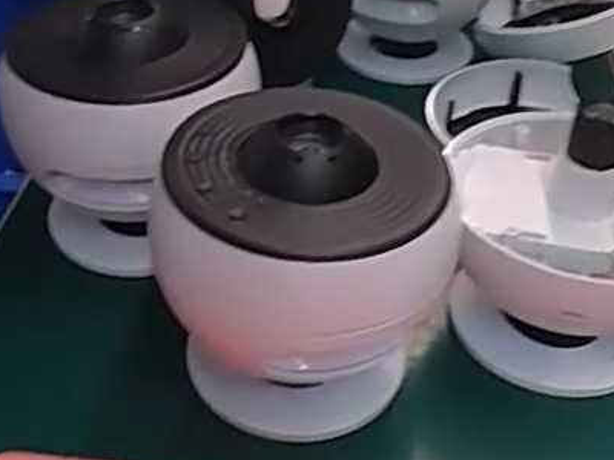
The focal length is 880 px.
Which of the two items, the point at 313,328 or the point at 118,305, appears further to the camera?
the point at 118,305

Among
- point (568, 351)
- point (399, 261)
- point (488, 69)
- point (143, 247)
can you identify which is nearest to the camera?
point (399, 261)

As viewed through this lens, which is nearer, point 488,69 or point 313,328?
point 313,328

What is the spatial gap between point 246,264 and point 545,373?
0.169 metres

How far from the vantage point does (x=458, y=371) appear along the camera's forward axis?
40.4cm

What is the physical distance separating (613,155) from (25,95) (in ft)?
0.791

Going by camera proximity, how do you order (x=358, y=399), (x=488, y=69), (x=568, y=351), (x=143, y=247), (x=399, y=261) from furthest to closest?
(x=488, y=69) → (x=143, y=247) → (x=568, y=351) → (x=358, y=399) → (x=399, y=261)

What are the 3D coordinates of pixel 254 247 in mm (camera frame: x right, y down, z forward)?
(-17, 6, 283)

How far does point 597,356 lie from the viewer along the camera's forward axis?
0.388 m

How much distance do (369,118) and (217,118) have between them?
5.9 centimetres

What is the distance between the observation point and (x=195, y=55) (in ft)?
1.229

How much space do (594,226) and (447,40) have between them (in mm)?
247

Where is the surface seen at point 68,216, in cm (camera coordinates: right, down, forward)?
(-12.0, -0.7, 44.1)

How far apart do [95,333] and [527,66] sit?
28.5cm

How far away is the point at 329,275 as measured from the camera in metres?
0.287

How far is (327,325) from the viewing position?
30.3 cm

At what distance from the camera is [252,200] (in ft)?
0.985

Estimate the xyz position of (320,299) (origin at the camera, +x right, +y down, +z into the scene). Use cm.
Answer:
(0.4, 2.3, 29.4)

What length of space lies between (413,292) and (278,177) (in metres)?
0.062

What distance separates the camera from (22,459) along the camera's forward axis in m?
0.328

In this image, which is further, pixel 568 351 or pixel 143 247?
pixel 143 247

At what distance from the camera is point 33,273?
16.88 inches

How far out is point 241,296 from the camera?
0.295 metres
